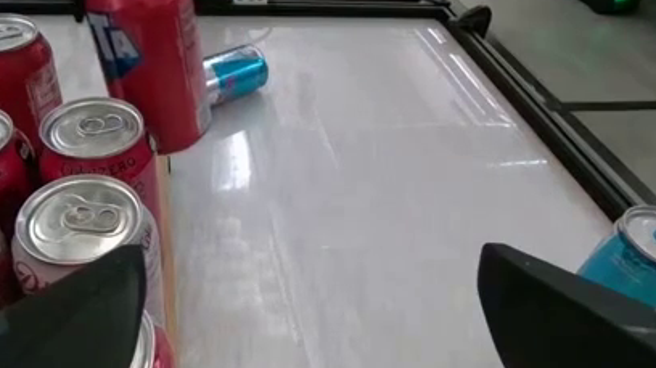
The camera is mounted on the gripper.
From where the picture was taken, the spot at (84, 65) is about 60.3 cm away.
Between the spot at (550, 15) and the spot at (587, 220), the greater distance from the camera belongs to the spot at (550, 15).
The spot at (319, 31) is at a depth of 75.9 cm.
From the lens, the spot at (118, 63) is about 28.0 cm away.
The spot at (381, 20) sits 81.7 cm from the camera.
The distance of the spot at (550, 15) from the spot at (245, 351) is about 355.7 cm.
The estimated distance from the spot at (118, 63) to the spot at (319, 31) is 51.3 cm.
As the crow flies, the spot at (587, 220) to the spot at (381, 20) is 43.3 cm.
